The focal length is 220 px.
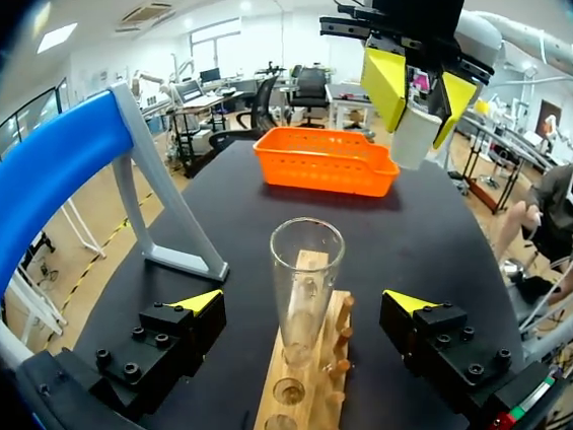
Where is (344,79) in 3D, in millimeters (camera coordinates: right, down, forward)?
(1266, -3106, 4092)

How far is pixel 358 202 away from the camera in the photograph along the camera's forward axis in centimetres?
41.1

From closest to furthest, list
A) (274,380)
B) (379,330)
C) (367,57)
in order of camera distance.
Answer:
(367,57) → (274,380) → (379,330)

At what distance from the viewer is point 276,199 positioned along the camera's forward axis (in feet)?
1.404

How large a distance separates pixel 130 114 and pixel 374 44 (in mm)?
212

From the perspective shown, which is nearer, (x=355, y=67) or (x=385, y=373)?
(x=385, y=373)

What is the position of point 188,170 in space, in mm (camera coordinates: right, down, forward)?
(-1076, -476, 2143)

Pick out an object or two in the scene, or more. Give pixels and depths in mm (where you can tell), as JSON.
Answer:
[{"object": "stopper", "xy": [414, 136], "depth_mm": 79}, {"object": "wooden rack", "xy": [305, 400], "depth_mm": 150}, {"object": "upright test tube", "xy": [305, 285]}]

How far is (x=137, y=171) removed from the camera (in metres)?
2.427

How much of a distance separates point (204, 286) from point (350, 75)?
5192 mm

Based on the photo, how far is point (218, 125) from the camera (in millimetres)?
2378

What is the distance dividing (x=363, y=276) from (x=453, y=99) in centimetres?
25.5

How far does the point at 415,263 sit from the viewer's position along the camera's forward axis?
0.940ft

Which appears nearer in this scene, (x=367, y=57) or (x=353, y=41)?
(x=367, y=57)

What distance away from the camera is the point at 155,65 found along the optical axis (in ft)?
11.620

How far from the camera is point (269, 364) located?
0.639ft

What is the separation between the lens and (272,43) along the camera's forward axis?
12.686ft

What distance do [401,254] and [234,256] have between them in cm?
26.1
